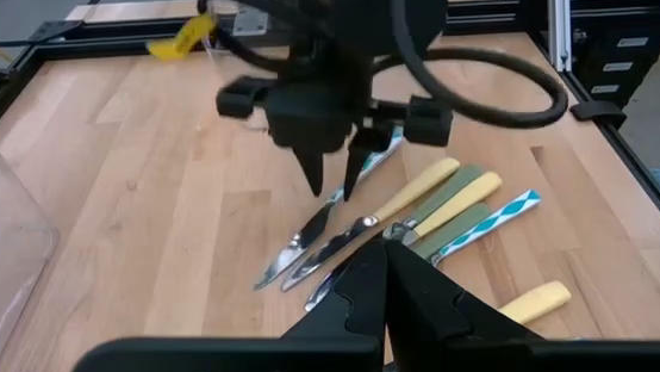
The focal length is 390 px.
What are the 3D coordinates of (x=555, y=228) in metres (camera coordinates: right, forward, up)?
(0.208, 0.344, -0.039)

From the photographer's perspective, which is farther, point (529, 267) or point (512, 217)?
point (512, 217)

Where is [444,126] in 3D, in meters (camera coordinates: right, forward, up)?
(0.078, 0.260, 0.040)

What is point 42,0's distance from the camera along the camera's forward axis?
2.86 m

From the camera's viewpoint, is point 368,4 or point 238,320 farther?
point 238,320

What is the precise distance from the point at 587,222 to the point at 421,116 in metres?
0.21

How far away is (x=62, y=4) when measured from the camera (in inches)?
110.64

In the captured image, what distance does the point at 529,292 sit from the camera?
0.975ft

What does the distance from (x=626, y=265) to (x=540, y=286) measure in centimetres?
8.6

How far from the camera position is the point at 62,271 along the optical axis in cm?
35.2

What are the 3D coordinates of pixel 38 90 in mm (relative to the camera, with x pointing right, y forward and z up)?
(-401, 550, 132)

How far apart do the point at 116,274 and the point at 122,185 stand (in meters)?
0.11

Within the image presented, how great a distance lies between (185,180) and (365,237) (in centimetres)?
20.5

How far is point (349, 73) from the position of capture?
253 millimetres

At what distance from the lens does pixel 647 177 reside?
0.38 metres

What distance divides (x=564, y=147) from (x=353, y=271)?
42.2cm

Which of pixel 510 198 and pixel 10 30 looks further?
pixel 10 30

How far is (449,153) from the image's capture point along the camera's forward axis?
42.1 cm

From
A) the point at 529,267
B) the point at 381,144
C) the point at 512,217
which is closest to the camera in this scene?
the point at 381,144

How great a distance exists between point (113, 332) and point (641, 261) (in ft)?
1.46

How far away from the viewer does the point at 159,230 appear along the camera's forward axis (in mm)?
376

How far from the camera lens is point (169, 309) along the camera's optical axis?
0.32 metres

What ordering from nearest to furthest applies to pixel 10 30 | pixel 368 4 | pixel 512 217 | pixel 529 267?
pixel 368 4 → pixel 529 267 → pixel 512 217 → pixel 10 30
